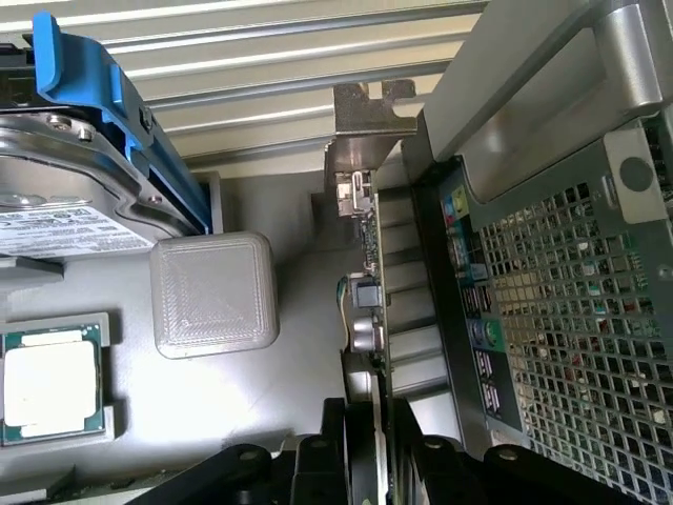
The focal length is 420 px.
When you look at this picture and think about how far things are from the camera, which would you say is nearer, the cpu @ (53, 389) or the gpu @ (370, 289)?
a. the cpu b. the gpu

b. the gpu

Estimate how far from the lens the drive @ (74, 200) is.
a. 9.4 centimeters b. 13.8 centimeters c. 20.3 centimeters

b. 13.8 centimeters

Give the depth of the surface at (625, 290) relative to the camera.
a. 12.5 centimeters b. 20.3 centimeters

a. 12.5 centimeters

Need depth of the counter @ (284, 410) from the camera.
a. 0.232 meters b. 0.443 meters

a. 0.232 meters

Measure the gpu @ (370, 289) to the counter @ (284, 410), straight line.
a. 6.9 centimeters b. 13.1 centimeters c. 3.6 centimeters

b. 13.1 centimeters

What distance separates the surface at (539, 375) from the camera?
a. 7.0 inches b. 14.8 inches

a. 7.0 inches

